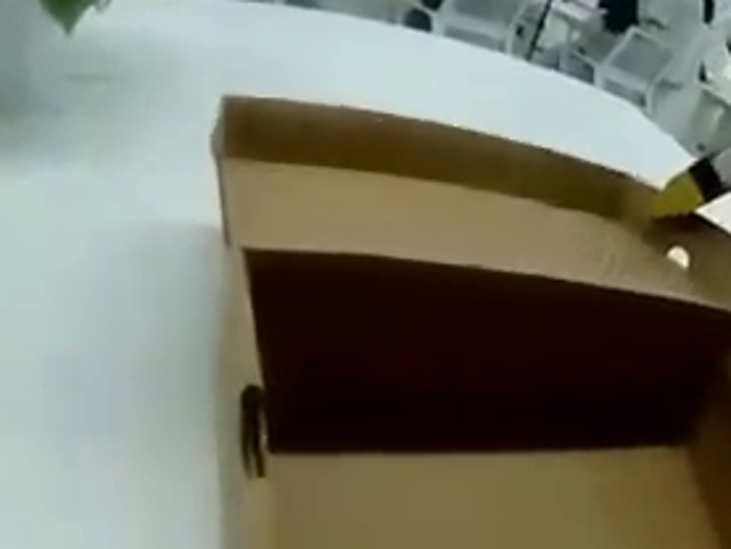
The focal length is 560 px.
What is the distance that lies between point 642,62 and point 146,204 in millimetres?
3316

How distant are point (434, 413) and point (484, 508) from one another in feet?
0.164

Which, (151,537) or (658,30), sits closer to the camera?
(151,537)

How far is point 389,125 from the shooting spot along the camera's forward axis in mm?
311

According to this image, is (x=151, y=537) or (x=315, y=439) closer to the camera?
(x=151, y=537)

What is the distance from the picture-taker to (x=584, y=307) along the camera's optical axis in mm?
241

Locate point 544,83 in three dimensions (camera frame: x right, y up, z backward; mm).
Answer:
(351, 378, -999)

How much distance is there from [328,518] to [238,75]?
52.0cm

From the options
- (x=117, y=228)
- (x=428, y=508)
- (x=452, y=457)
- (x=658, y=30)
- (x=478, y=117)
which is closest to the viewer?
(x=428, y=508)

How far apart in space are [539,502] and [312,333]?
4.84 inches

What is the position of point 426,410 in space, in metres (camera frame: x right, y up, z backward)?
(0.028, -0.060, -0.243)

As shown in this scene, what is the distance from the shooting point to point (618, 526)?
220 millimetres

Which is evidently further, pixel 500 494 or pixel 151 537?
pixel 500 494

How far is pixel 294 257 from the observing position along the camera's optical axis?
0.609 ft

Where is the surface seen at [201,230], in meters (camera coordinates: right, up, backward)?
(-0.101, 0.029, -0.341)

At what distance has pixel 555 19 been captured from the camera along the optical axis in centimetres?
346.6

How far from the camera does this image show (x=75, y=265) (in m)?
0.289

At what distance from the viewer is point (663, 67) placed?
2.912 metres

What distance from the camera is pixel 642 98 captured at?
3.074 meters

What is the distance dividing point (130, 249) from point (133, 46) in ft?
1.443

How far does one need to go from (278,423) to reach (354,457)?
0.112ft

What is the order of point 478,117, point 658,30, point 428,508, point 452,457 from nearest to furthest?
point 428,508, point 452,457, point 478,117, point 658,30

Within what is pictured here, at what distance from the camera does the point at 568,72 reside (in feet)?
10.210
